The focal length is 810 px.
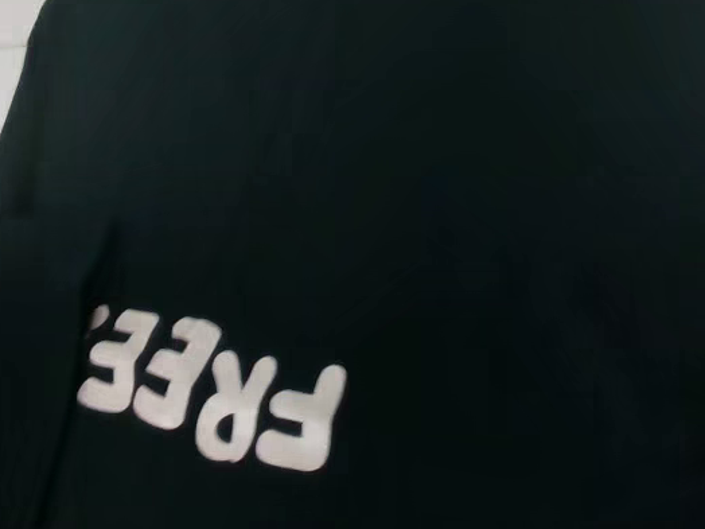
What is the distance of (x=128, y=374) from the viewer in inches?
15.97

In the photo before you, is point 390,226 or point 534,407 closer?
point 534,407

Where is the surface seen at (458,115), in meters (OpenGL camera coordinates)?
(0.050, 0.071, -0.386)

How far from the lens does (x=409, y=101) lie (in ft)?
1.324

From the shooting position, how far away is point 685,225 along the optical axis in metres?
0.312

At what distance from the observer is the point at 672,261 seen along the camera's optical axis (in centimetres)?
30.8

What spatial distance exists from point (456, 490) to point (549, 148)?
150mm

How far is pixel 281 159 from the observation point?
16.78 inches

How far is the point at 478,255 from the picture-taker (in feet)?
1.138

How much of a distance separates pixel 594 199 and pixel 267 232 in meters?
0.160

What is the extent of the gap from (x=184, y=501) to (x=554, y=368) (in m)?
0.170

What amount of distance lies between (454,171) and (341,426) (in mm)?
125

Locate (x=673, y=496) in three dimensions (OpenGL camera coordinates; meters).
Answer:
(0.105, -0.076, -0.273)

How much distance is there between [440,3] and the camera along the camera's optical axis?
426 mm

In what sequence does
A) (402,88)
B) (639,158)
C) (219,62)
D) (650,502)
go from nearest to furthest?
1. (650,502)
2. (639,158)
3. (402,88)
4. (219,62)

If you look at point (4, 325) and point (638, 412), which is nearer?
point (638, 412)

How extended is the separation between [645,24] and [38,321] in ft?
1.125

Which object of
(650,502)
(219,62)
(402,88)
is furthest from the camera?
(219,62)

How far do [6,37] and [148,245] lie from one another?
28.8cm

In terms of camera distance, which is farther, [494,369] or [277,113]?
[277,113]

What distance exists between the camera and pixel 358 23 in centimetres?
44.7

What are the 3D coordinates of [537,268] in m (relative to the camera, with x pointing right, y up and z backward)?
(0.075, -0.002, -0.332)

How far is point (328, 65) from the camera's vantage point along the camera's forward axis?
443 mm
